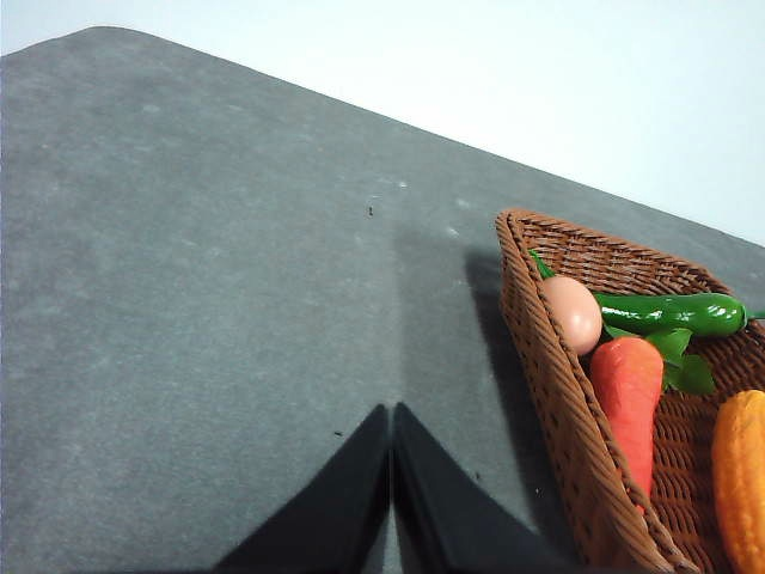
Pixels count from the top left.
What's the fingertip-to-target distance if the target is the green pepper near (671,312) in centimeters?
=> about 33.3 centimeters
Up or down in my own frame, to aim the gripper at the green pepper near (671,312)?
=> down
